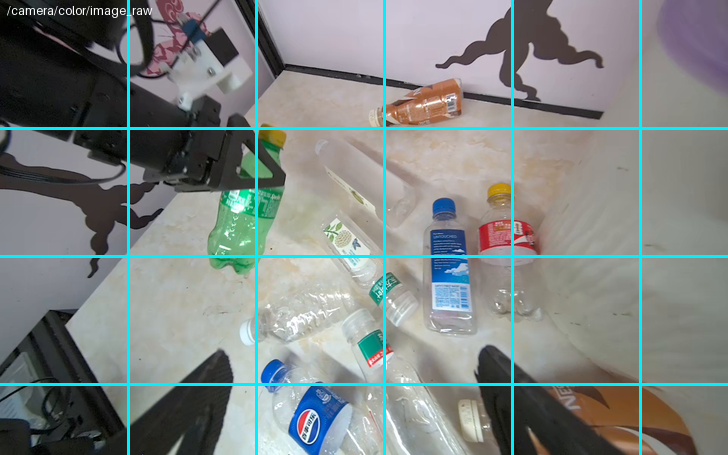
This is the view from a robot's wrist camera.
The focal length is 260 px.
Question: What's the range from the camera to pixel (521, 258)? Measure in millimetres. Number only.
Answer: 286

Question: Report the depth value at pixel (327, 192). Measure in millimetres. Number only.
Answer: 464

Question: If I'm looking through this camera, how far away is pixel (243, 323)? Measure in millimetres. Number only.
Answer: 357

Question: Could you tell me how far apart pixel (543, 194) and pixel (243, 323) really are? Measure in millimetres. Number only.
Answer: 458

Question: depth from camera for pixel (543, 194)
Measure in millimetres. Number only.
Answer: 363

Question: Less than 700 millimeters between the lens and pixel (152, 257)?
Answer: yep

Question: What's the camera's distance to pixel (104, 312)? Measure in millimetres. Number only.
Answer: 465

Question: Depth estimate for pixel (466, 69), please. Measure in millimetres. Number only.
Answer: 487

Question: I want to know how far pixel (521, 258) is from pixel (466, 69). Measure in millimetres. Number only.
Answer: 368

